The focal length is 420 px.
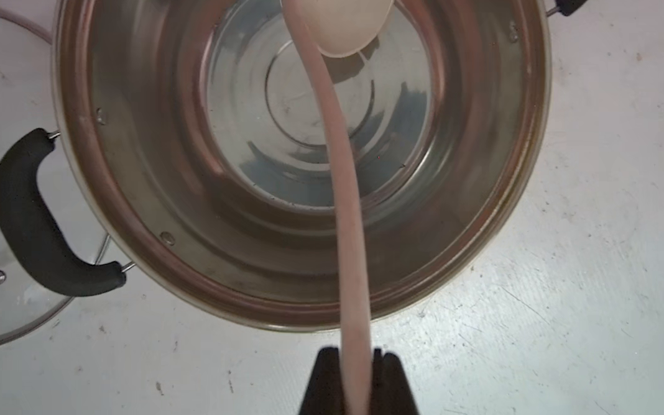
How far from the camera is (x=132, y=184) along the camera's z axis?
0.247 meters

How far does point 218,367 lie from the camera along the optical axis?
37.0 cm

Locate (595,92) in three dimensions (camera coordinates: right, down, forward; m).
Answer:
(0.224, -0.092, 0.329)

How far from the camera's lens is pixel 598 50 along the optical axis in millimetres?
323

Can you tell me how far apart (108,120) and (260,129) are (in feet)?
0.387

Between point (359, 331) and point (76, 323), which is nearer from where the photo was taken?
point (359, 331)

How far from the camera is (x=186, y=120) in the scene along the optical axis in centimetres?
30.5

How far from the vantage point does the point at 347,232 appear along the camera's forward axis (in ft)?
0.362

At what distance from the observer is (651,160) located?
0.337 meters

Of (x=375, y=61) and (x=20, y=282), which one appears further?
(x=20, y=282)

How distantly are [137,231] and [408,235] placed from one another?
160mm

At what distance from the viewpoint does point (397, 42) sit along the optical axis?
1.064ft

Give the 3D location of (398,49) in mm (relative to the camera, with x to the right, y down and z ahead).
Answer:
(56, -122, 326)

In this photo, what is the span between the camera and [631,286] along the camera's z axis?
1.167 feet

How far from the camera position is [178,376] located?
0.371 m

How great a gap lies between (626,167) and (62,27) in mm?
413

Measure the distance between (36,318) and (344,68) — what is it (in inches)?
12.01

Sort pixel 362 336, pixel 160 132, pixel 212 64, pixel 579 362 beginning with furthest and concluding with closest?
pixel 579 362
pixel 212 64
pixel 160 132
pixel 362 336

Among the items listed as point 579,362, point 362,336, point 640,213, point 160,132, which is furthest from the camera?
point 579,362

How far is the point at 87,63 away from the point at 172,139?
7.2 cm

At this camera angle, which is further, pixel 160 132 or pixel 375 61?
pixel 375 61

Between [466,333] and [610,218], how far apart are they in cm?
15.4

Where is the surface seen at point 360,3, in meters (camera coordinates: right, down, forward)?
(0.018, -0.120, 0.246)
